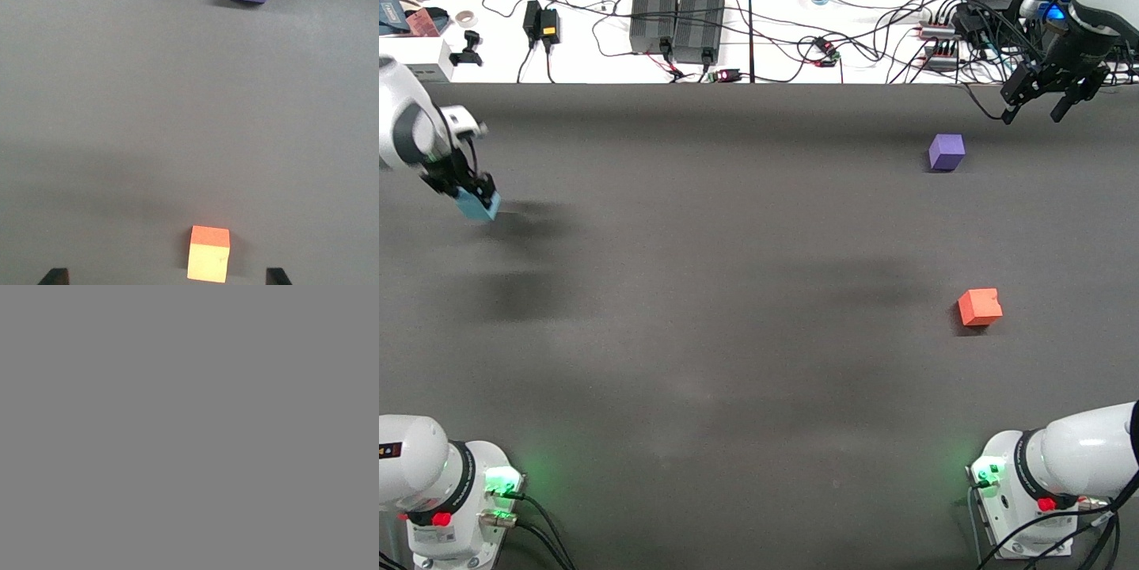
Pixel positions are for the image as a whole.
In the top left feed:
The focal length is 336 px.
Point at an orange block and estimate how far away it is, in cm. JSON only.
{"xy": [209, 256], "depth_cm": 50.7}
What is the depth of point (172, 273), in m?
0.589
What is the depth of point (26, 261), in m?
0.607
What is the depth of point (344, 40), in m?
0.471
